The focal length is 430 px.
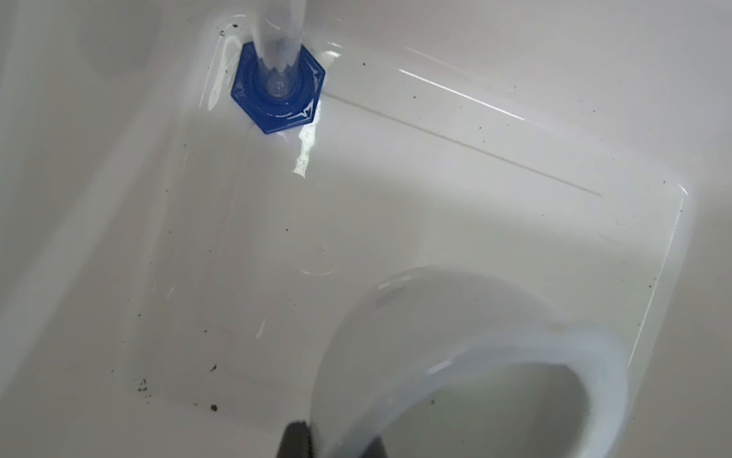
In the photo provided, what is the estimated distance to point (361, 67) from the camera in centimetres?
20.3

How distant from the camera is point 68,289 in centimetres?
19.5

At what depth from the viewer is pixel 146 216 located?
0.20 metres

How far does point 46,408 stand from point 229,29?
18.9 cm

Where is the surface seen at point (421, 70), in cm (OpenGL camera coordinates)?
(2.6, 7.1, -20.7)

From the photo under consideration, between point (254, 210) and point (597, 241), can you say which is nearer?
point (254, 210)

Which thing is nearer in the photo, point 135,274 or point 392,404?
point 392,404

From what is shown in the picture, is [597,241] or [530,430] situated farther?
[597,241]

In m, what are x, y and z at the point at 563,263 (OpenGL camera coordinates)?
(0.106, -0.016, -0.244)

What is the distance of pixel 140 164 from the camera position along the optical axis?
193 mm

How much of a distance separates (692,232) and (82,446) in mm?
337

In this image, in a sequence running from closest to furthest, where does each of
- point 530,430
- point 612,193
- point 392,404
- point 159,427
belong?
point 392,404 < point 530,430 < point 159,427 < point 612,193

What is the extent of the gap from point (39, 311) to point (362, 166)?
6.47 inches

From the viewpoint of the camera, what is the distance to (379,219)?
8.63 inches

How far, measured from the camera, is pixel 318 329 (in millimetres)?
222

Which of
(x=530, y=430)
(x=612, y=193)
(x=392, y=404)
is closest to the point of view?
(x=392, y=404)

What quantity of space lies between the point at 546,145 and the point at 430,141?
6.2 cm

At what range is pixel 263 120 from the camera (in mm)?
198

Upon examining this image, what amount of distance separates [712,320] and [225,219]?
0.826ft

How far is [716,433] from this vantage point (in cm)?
22.6

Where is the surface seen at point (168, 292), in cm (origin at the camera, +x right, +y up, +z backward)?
(-9.5, -2.8, -20.4)

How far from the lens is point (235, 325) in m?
0.21

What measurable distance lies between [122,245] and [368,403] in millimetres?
166
